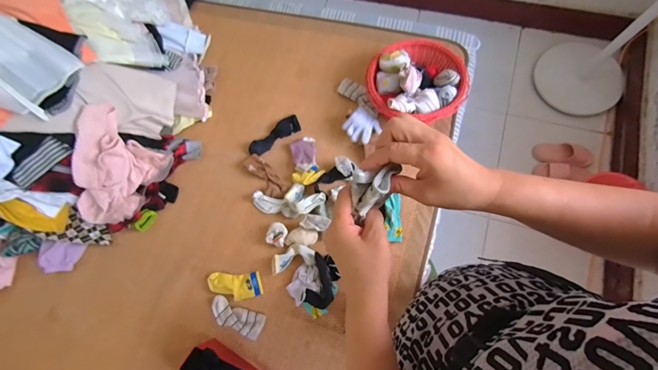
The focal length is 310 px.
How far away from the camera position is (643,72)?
1256 millimetres

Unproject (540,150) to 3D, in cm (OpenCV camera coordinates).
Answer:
(86.7, -14.3, 128.1)

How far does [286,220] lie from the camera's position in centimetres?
90.4

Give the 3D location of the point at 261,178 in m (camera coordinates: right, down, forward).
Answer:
(-0.203, -0.020, 0.944)

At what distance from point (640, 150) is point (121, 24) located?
1.880 metres

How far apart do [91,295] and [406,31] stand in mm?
1289

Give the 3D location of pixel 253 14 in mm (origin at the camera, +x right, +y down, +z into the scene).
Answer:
(-278, -627, 1145)

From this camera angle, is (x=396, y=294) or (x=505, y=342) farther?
(x=396, y=294)

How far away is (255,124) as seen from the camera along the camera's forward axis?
1.002 meters

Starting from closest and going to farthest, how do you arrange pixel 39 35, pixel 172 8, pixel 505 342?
pixel 505 342 < pixel 39 35 < pixel 172 8

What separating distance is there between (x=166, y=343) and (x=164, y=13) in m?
1.034

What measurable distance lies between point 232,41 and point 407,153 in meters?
1.033

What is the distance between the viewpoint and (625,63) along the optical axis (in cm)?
134.0

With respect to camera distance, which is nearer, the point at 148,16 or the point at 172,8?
the point at 148,16

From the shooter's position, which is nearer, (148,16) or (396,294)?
(396,294)

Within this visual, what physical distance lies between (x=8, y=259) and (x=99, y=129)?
49.3 centimetres

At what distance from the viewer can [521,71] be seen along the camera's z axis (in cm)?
145.6

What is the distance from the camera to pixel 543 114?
4.549ft

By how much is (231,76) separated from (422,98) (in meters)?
0.640

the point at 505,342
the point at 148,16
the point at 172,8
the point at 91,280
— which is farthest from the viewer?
the point at 172,8

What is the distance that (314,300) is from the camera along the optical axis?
801 mm

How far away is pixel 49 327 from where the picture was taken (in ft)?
2.980

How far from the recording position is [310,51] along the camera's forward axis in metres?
1.078
